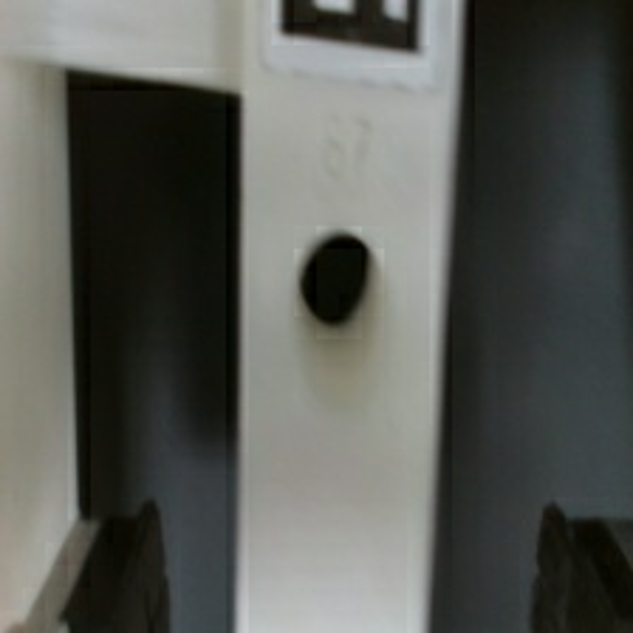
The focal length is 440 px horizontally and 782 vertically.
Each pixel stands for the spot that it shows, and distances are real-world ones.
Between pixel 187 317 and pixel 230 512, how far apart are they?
0.089 ft

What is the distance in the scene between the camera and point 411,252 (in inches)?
2.64

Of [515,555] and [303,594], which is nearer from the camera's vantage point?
[303,594]

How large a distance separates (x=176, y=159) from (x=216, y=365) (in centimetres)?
2.6

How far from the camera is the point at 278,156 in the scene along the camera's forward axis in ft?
0.21

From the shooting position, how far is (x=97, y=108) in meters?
0.09

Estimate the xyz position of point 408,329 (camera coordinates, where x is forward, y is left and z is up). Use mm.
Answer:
(68, -13, -2)

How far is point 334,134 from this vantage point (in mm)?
65

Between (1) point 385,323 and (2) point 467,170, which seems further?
(2) point 467,170

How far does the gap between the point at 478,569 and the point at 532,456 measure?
19 millimetres

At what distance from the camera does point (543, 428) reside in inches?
4.00

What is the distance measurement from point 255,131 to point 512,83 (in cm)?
5.8

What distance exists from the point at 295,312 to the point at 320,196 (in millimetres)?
11

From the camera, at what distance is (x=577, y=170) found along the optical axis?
0.313 feet

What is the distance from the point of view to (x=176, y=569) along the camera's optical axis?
104 mm

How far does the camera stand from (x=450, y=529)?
0.10m

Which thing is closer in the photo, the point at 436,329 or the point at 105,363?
the point at 436,329

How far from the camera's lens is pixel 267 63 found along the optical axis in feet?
0.21

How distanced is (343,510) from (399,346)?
1.7cm

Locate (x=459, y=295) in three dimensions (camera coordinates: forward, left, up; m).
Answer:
(0.098, -0.030, 0.002)

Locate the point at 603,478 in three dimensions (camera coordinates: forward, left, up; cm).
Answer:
(10.3, -6.5, -2.2)
